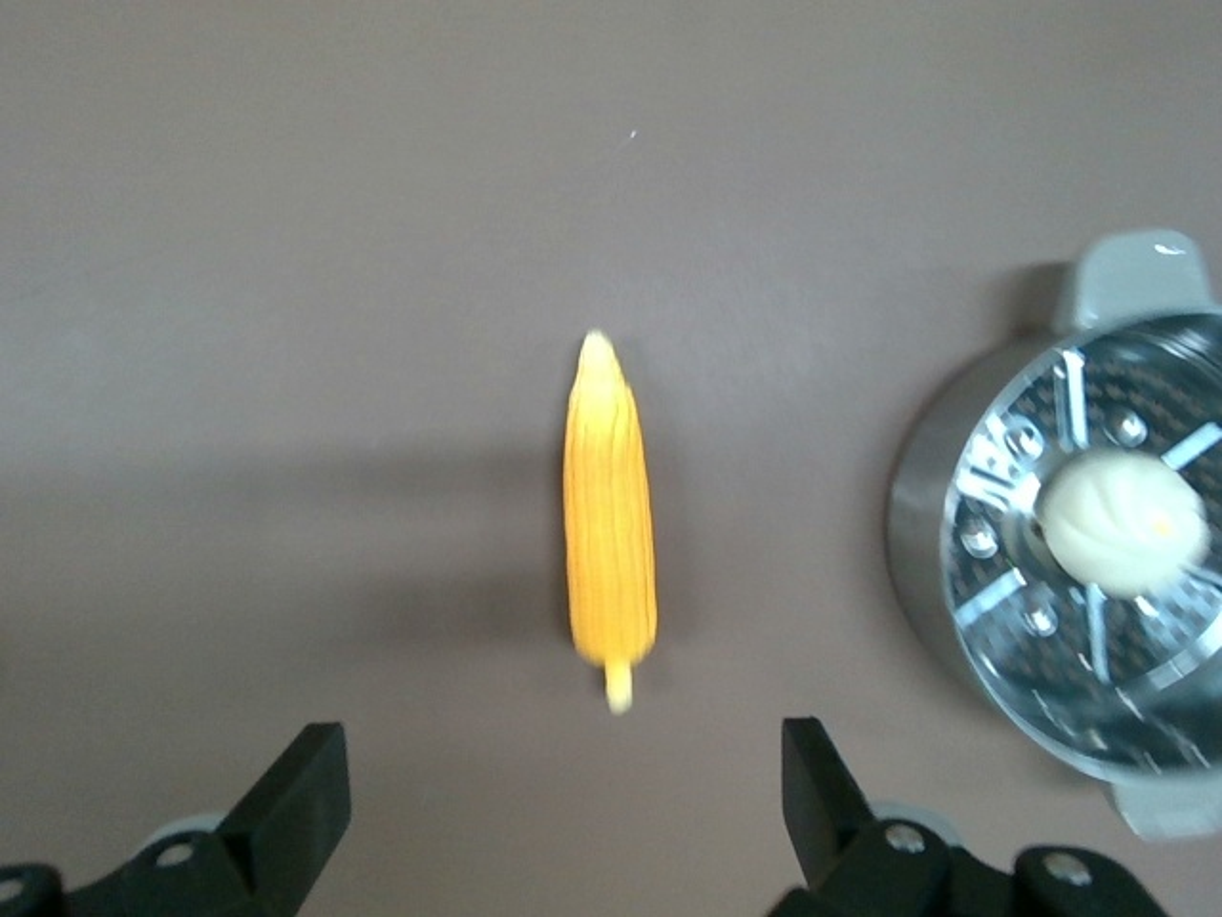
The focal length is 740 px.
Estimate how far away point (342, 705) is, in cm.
43.9
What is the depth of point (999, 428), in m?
0.399
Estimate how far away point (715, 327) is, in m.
0.421
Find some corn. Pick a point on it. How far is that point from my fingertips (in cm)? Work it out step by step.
Where the fingertips would meet: at (567, 730), depth ≈ 16.4 cm
Corn: at (608, 524), depth ≈ 39.3 cm
Ahead = object depth - fingertip depth = 39.3 - 16.4 = 22.9 cm
Right of the fingertips ≈ 0.7 cm
Down from the fingertips ≈ -2.6 cm
Total distance = √(ahead² + right² + down²) = √(22.9² + 0.7² + (-2.6)²) = 23.1 cm
